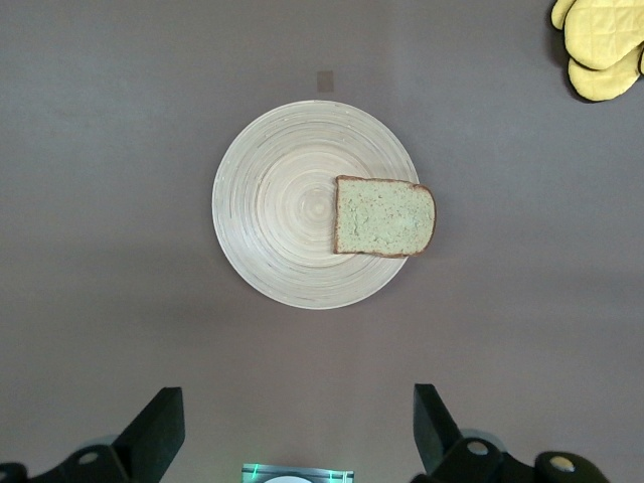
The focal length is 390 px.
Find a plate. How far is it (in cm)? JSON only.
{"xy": [283, 220], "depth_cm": 59.8}
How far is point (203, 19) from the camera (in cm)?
55.9
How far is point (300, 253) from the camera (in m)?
0.604
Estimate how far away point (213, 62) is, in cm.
57.0
